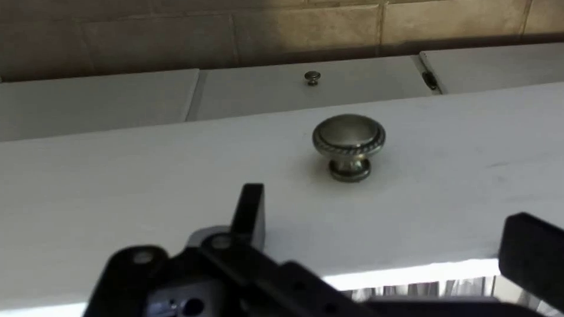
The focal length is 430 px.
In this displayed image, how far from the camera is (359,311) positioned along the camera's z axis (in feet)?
0.268

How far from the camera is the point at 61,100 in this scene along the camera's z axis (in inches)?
32.33

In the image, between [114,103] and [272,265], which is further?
[114,103]

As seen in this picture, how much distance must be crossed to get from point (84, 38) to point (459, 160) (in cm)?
89.8

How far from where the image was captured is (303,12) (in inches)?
34.14

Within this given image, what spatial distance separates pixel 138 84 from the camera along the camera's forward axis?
852mm

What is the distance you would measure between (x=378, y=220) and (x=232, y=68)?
825 mm

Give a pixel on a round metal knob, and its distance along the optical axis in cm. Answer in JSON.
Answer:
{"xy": [350, 139], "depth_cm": 16.4}

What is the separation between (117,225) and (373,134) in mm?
105

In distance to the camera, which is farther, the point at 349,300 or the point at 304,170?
the point at 304,170

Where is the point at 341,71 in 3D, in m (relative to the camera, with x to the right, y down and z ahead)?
(0.114, -0.167, 0.827)

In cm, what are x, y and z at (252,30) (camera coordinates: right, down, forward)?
(-6.0, -26.3, 89.0)

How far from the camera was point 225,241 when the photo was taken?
11.5 cm

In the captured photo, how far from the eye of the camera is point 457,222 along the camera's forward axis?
15.1 cm

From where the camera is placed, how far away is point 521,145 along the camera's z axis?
0.599ft

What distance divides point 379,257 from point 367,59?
760 mm

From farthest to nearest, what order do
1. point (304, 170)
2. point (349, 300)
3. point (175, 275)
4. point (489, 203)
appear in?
point (304, 170) > point (489, 203) > point (175, 275) > point (349, 300)

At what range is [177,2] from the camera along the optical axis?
0.855 m
